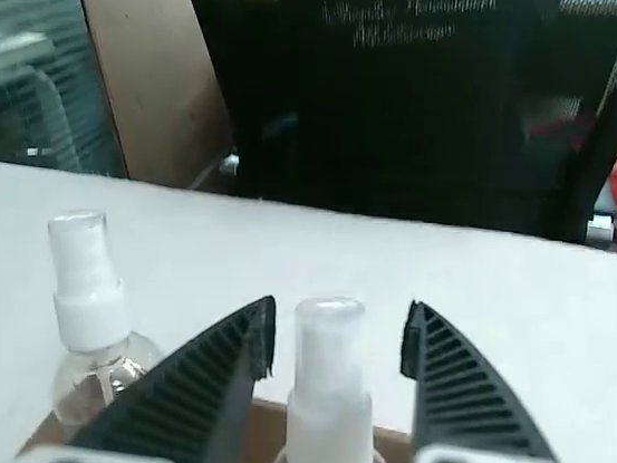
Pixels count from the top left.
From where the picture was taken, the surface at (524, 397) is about 0.279 meters away.
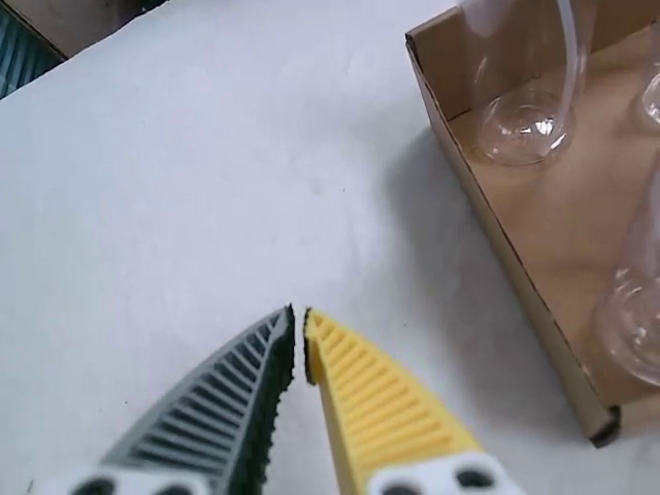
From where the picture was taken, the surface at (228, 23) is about 0.319 meters away.
